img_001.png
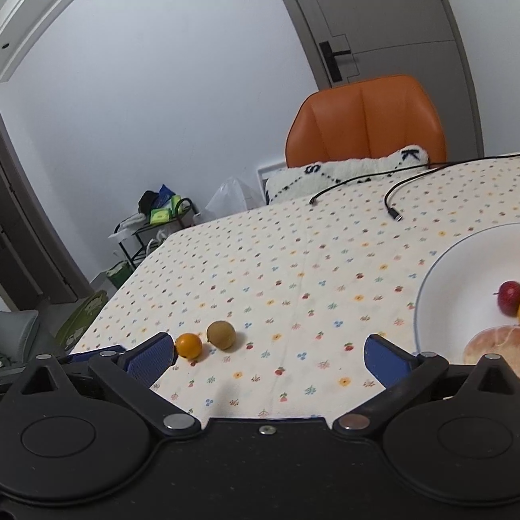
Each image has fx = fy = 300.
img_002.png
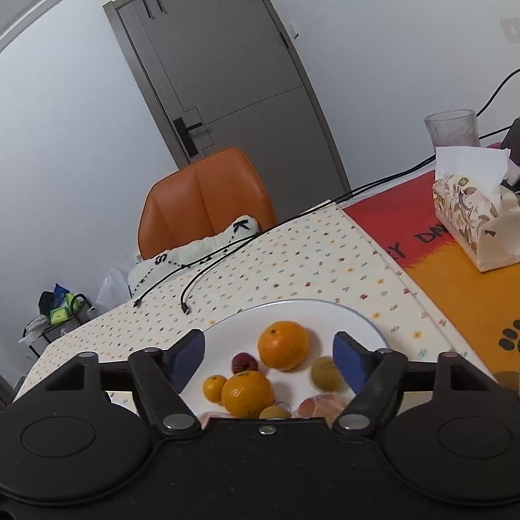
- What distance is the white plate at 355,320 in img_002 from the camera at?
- Around 21.3 centimetres.
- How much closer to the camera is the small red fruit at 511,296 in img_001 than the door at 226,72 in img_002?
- 122.5 centimetres.
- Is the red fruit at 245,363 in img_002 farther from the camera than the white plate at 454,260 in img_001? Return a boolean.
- True
